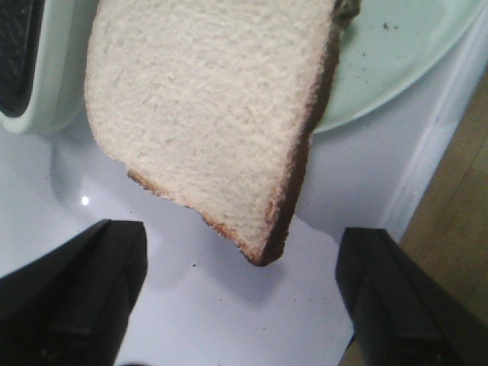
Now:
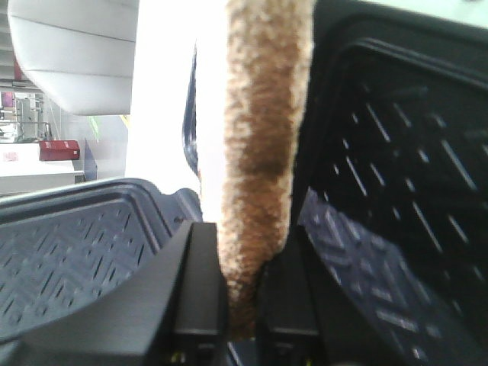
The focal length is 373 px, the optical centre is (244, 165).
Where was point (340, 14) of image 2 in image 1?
out of view
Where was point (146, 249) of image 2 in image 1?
out of view
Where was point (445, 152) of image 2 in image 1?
out of view
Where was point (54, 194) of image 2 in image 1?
out of view
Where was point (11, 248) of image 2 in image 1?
out of view
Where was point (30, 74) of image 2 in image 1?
out of view
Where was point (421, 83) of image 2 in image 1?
out of view
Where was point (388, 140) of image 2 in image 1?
out of view
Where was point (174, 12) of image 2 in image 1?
out of view
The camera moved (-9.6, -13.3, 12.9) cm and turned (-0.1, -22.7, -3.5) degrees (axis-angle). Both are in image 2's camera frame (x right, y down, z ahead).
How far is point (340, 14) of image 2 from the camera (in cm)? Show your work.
Same point in image 1: out of view, so can't triangulate
Depth by eye ≈ 15.3 cm
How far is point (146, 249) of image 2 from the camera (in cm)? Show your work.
Same point in image 1: out of view, so can't triangulate
Depth by eye ≈ 23.2 cm
